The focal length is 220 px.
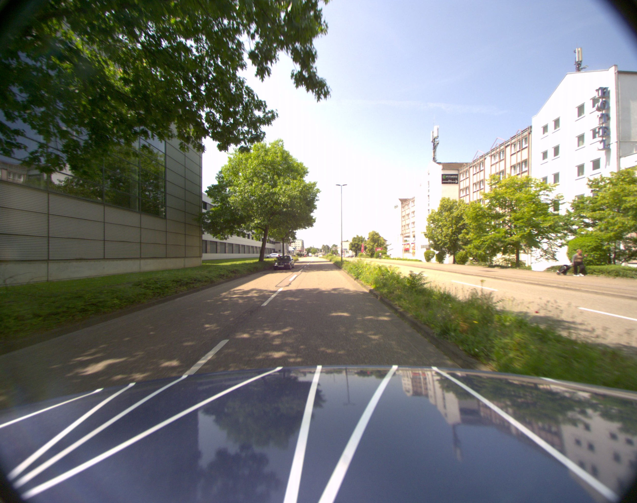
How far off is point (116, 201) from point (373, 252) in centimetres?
6068

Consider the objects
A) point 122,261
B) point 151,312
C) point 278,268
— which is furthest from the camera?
point 278,268

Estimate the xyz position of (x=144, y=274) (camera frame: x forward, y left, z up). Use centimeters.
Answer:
(1528, 1199, -140)

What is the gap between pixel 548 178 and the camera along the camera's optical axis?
24596 millimetres

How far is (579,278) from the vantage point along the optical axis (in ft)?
42.8

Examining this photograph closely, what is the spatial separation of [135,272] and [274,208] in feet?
39.4

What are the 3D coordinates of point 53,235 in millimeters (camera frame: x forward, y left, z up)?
(10953, 13052, 893)

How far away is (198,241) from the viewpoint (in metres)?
24.3

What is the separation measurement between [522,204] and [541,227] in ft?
7.40

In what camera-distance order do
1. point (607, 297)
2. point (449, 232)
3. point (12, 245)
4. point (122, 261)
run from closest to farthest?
point (607, 297), point (12, 245), point (122, 261), point (449, 232)

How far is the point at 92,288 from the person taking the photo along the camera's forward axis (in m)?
9.47

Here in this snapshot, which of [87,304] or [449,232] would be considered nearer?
[87,304]

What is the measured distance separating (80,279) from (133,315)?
9.93 m

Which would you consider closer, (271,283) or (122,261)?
(271,283)

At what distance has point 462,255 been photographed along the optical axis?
2594cm

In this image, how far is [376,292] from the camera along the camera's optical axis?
7.90m

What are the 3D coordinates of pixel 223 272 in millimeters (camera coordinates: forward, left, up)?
(13395, 5783, -1076)

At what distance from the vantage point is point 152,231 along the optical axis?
57.4ft

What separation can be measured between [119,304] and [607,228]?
23.9 metres

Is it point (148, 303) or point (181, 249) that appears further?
point (181, 249)

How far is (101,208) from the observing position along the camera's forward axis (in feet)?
44.0

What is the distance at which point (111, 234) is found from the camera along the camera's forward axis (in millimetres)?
13986

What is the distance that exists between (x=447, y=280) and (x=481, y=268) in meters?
10.9
